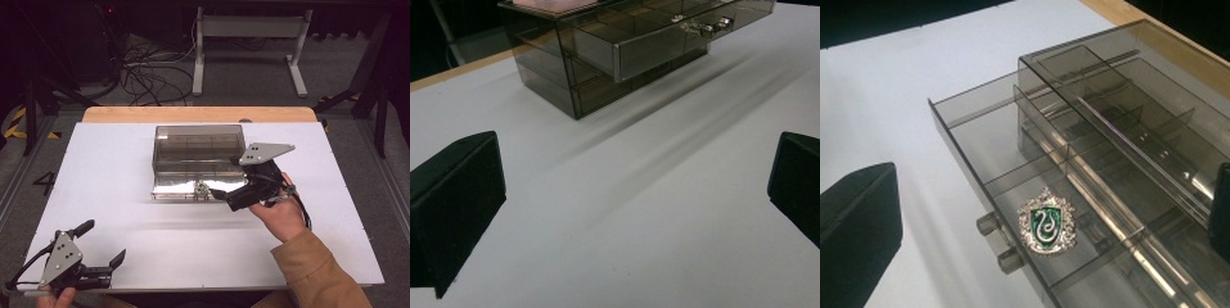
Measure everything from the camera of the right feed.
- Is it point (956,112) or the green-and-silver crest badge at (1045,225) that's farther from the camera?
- Point (956,112)
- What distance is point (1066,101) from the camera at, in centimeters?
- 23 cm
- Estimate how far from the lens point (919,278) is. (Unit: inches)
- 10 in
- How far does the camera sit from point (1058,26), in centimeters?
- 51 cm
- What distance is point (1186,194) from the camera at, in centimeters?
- 18 cm
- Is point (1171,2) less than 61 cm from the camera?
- No
